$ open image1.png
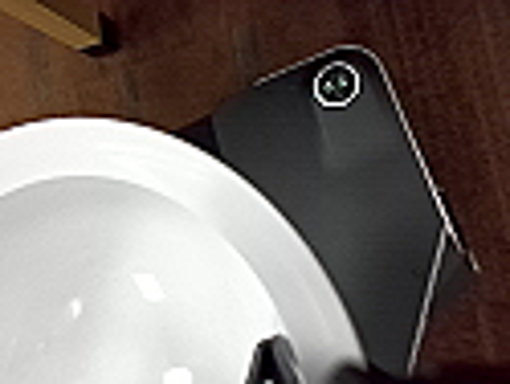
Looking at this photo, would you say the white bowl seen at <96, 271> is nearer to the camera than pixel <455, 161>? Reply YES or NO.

YES

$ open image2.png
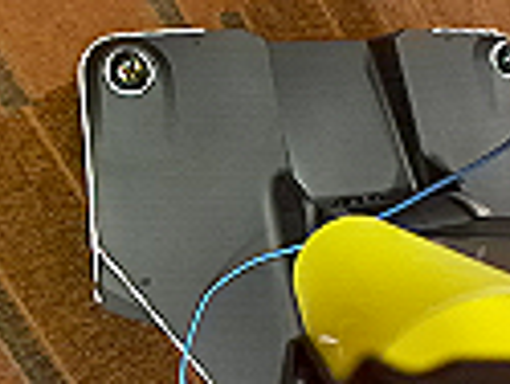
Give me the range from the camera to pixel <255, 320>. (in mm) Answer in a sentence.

From where the picture was taken, pixel <255, 320> is about 384 mm away.

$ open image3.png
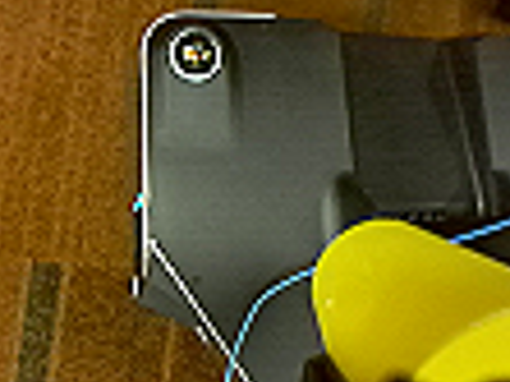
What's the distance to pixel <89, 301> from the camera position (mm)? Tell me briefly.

Pixel <89, 301> appears at a camera distance of 662 mm.

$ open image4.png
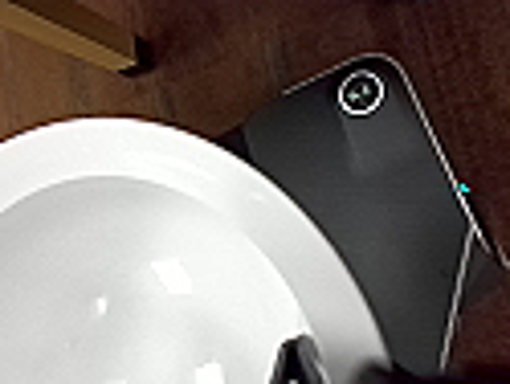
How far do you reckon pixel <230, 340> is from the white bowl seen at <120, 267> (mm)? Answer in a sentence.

The direct distance between pixel <230, 340> and the white bowl seen at <120, 267> works out to 64 mm.

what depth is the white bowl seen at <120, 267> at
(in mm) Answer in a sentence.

From the lens, the white bowl seen at <120, 267> is about 183 mm away.

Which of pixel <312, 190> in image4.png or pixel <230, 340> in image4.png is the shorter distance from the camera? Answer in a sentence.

Of pixel <230, 340> in image4.png and pixel <312, 190> in image4.png, the one nearer the lens is pixel <230, 340> in image4.png.

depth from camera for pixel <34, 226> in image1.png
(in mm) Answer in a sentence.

Along the camera's viewing axis, pixel <34, 226> in image1.png is 172 mm out.

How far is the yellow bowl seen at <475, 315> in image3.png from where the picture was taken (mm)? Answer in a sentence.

The range from the camera to the yellow bowl seen at <475, 315> in image3.png is 107 mm.

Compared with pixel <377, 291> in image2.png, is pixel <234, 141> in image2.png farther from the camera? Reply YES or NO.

YES

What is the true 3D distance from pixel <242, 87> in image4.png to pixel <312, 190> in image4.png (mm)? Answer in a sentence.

The distance of pixel <242, 87> in image4.png from pixel <312, 190> in image4.png is about 445 mm.

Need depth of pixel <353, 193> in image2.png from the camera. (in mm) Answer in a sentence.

Seen from the camera, pixel <353, 193> in image2.png lies at a depth of 480 mm.

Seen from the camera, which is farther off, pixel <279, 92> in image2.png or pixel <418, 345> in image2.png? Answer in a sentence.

Given pixel <279, 92> in image2.png and pixel <418, 345> in image2.png, the farther one from the lens is pixel <279, 92> in image2.png.

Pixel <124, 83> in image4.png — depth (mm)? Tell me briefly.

The depth of pixel <124, 83> in image4.png is 989 mm.

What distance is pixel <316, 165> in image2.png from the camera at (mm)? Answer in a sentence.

Seen from the camera, pixel <316, 165> in image2.png lies at a depth of 472 mm.

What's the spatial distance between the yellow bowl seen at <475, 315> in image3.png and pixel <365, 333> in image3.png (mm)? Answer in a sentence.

Taking depth into account, the yellow bowl seen at <475, 315> in image3.png and pixel <365, 333> in image3.png are 35 mm apart.

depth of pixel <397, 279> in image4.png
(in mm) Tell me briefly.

Pixel <397, 279> in image4.png sits 399 mm from the camera.

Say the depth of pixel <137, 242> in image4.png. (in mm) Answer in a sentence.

In camera coordinates, pixel <137, 242> in image4.png has a depth of 180 mm.

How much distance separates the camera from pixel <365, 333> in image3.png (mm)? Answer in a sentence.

In camera coordinates, pixel <365, 333> in image3.png has a depth of 131 mm.

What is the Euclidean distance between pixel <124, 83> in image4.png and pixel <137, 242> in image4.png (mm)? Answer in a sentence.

Measured point to point, pixel <124, 83> in image4.png and pixel <137, 242> in image4.png are 914 mm apart.

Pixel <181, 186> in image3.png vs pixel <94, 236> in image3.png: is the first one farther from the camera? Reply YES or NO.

NO

